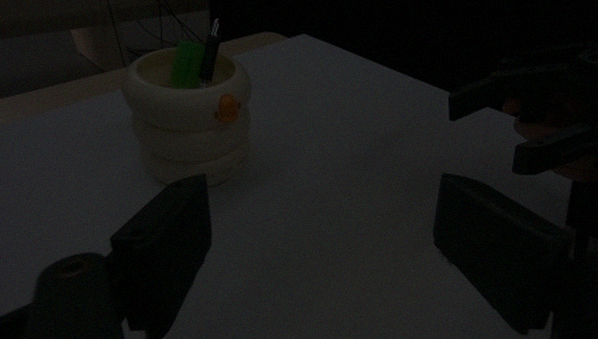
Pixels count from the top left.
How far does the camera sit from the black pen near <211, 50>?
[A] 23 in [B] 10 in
[B]
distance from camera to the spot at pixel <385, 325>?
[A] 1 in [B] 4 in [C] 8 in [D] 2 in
[C]
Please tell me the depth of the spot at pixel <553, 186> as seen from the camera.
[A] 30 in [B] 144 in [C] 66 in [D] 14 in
[D]
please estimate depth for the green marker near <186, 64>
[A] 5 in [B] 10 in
[B]
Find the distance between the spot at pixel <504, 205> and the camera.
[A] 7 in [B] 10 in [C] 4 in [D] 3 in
[D]
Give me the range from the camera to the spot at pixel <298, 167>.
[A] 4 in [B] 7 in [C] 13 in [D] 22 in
[C]
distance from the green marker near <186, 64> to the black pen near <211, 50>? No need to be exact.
1 in
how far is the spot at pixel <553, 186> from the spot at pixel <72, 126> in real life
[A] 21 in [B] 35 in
[A]
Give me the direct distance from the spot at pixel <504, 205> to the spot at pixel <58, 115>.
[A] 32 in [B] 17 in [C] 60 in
[B]
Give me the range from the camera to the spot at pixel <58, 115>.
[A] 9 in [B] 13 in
[B]
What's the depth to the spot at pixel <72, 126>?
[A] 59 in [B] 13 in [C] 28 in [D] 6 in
[B]
